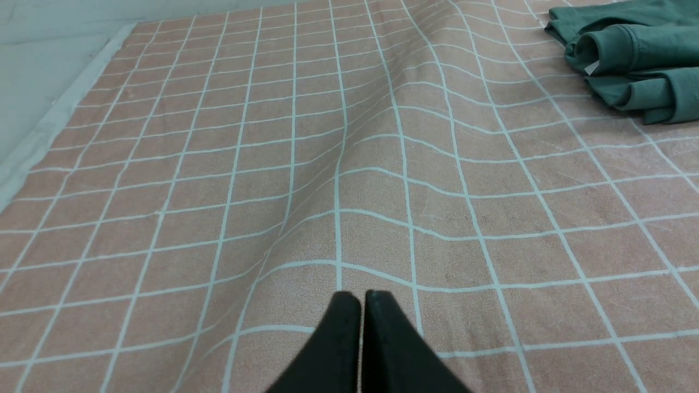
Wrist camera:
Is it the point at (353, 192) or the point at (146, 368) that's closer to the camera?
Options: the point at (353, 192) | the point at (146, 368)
the point at (146, 368)

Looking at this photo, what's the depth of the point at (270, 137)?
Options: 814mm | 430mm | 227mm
430mm

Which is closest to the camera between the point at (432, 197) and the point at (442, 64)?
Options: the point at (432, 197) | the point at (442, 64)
the point at (432, 197)

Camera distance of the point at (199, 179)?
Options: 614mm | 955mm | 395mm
395mm

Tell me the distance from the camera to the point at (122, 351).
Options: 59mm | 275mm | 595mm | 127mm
275mm

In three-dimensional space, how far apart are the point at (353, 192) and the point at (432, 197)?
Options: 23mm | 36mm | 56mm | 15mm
56mm

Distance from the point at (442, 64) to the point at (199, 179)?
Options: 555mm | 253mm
253mm

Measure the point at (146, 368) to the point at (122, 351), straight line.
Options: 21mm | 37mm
21mm

